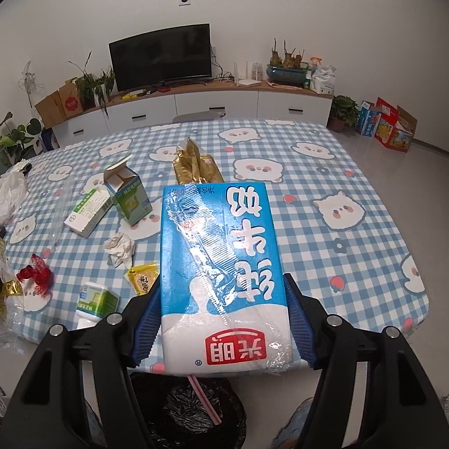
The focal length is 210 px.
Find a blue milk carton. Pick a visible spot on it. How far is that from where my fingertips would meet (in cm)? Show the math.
Where the fingertips would meet: pixel (229, 283), depth ~ 12.9 cm
Blue milk carton: pixel (222, 292), depth ~ 10.0 cm
Ahead = object depth - fingertip depth = 10.0 - 12.9 = -2.9 cm
Right of the fingertips ~ -0.3 cm
Down from the fingertips ~ -0.4 cm
Total distance = sqrt(ahead**2 + right**2 + down**2) = sqrt((-2.9)**2 + (-0.3)**2 + (-0.4)**2) = 2.9 cm
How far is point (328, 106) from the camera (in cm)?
129.0
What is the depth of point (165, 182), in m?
0.39
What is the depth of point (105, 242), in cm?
27.7
